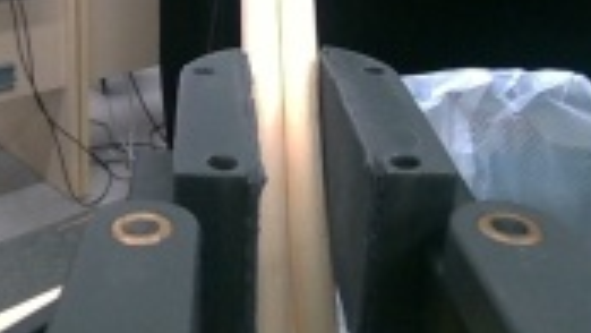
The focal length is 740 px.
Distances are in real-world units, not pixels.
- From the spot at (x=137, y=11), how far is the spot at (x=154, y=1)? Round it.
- roughly 6 cm
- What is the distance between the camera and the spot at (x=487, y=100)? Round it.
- roughly 36 cm
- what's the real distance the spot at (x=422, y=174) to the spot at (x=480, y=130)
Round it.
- roughly 30 cm
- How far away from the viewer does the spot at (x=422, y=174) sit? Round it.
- roughly 8 cm
